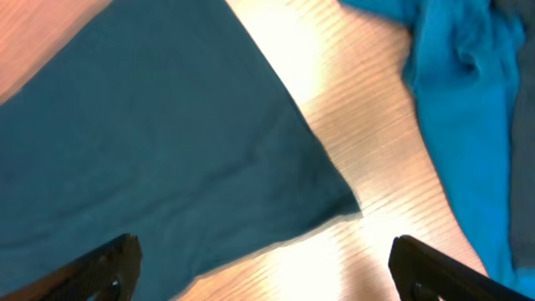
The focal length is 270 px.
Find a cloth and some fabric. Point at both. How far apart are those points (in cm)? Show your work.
Cloth: at (460, 71), depth: about 30.6 cm
Fabric: at (162, 150), depth: about 38.4 cm
Gap in the image plane: about 37.8 cm
Depth gap = 38.4 - 30.6 = 7.8 cm
Straight-line distance = sqrt(gap in the image plane^2 + depth gap^2) = sqrt(37.8^2 + 7.8^2) = 38.6 cm
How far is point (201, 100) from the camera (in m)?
0.361
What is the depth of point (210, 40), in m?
0.344
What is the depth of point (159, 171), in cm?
39.2
